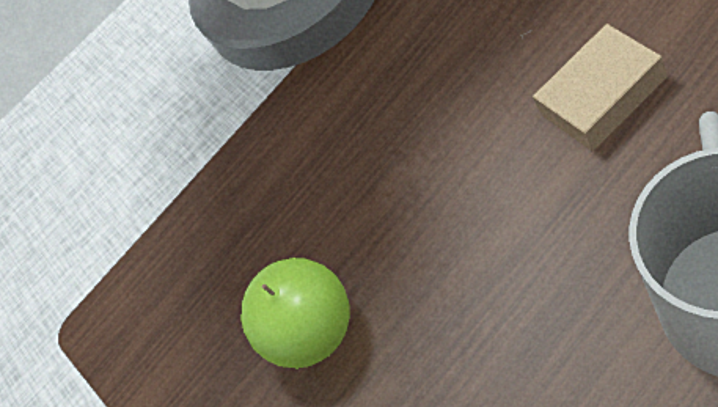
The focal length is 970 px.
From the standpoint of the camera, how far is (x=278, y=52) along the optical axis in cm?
65.2

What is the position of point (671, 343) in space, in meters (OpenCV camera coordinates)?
(0.152, 0.068, 0.479)

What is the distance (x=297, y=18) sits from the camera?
0.64 m

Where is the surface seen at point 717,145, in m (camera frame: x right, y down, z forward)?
(0.163, -0.027, 0.442)

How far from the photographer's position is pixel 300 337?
51.6 centimetres

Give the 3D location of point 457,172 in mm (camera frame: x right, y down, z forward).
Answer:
(59, -19, 577)

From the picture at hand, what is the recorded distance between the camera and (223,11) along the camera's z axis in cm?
67.2

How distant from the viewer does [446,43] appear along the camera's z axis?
0.62 metres

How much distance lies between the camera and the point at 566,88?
0.55m

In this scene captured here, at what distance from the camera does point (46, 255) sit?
681 mm

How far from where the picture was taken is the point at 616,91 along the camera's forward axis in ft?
1.75

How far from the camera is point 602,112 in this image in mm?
531
